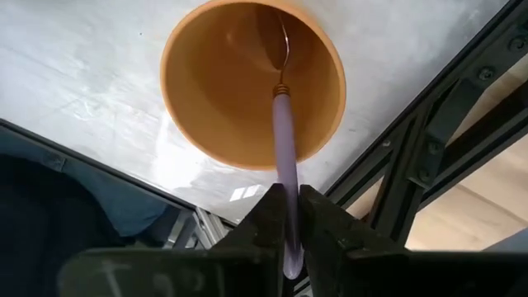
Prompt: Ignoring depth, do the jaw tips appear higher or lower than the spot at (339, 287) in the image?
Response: higher

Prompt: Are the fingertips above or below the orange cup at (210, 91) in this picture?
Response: below

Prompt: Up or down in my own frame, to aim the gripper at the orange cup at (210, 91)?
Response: up

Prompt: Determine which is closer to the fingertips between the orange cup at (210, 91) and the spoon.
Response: spoon

